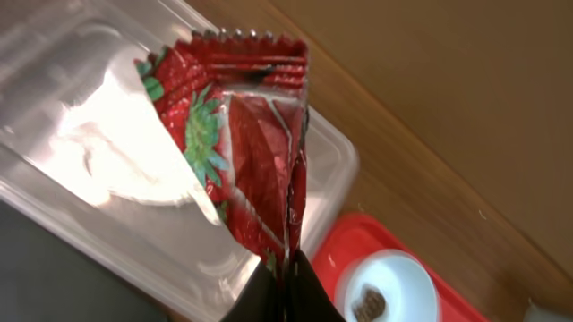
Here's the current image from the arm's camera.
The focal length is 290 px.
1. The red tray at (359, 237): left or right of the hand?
right
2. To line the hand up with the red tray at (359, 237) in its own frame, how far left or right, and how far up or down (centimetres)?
right by 9.1; down by 17.2
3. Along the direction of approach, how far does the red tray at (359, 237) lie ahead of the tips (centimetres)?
21.4
